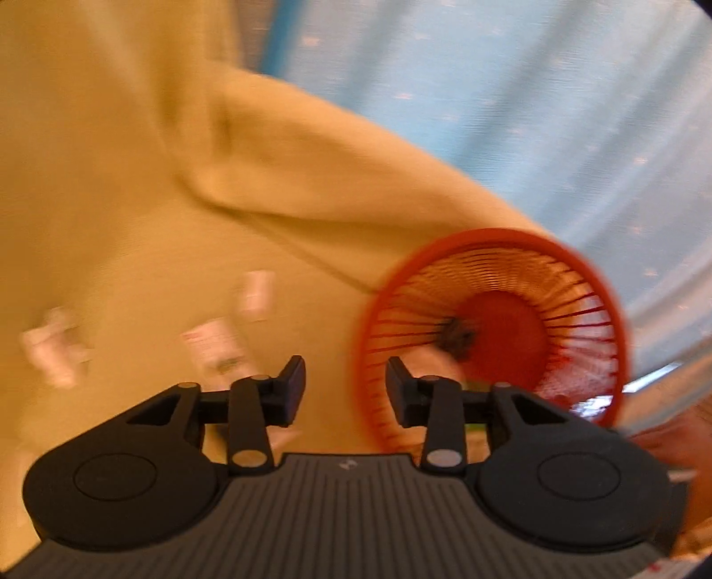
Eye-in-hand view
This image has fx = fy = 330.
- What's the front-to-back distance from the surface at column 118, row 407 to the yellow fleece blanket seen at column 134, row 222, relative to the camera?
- About 0.070 meters
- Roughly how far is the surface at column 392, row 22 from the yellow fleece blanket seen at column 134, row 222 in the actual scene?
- About 0.363 meters
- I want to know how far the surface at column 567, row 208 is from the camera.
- About 0.433 meters
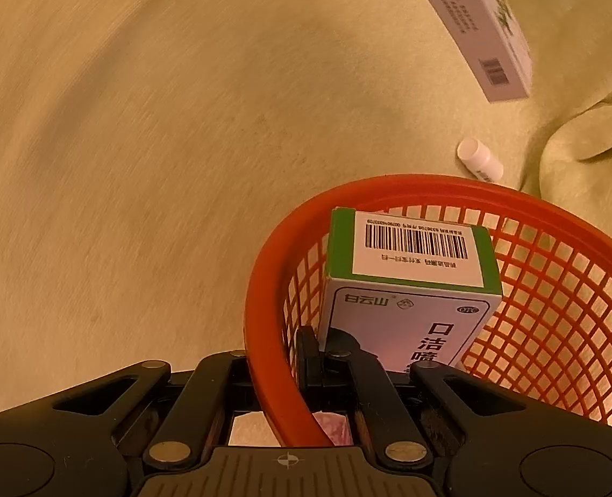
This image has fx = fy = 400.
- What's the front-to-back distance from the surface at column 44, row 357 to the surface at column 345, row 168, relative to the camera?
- About 0.098 meters
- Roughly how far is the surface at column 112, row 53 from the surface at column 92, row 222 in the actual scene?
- About 0.103 meters
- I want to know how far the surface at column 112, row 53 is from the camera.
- About 0.199 meters
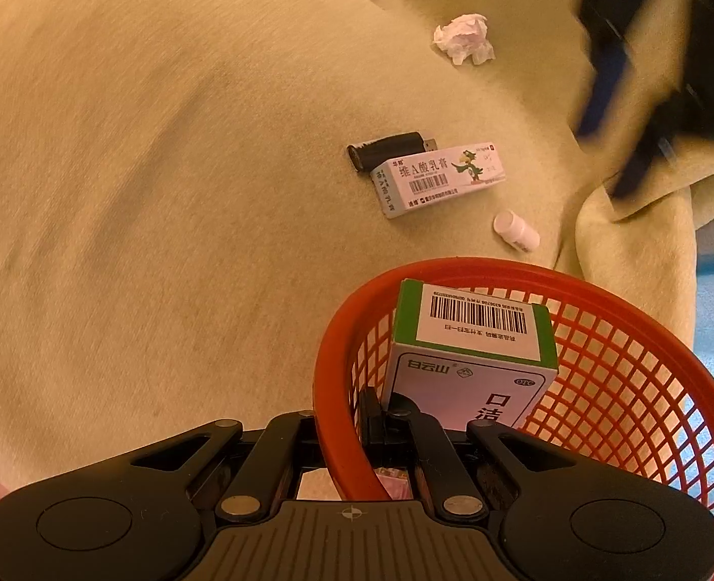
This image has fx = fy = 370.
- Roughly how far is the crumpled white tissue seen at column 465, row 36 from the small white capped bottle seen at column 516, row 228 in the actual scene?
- About 0.234 meters
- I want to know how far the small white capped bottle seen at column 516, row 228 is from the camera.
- About 0.400 meters
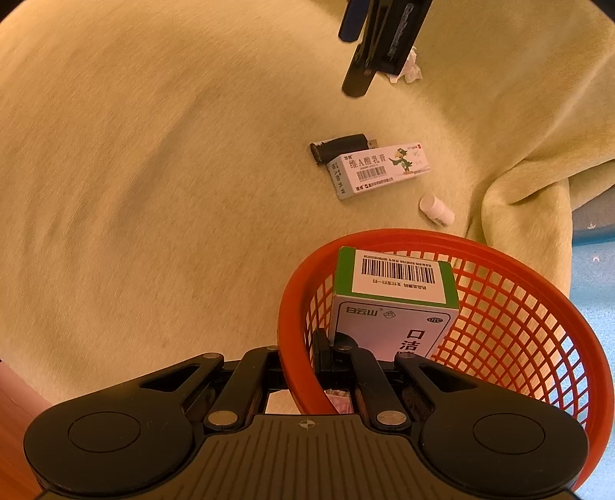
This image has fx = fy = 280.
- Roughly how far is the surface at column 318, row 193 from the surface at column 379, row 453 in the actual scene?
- About 0.249 meters
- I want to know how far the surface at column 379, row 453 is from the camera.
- About 0.048 meters
